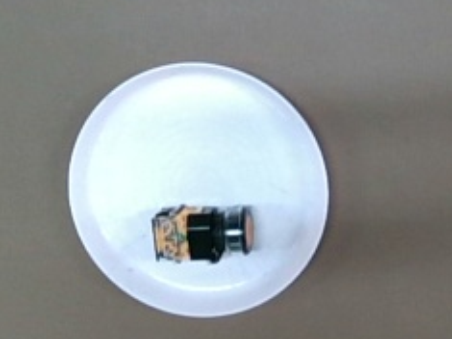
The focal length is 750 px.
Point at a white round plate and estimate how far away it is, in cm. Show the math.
Pixel: (191, 133)
Opposite edges: (70, 190), (327, 190)
Span in the image = 327 - 70 = 257 px
Physical span ≈ 18.6 cm
Depth = focal length * physical span / span in the image = 750 * 18.6 / 257 = 54.3 cm
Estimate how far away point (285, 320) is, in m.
0.56
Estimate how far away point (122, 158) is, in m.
0.54
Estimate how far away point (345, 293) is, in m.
0.55
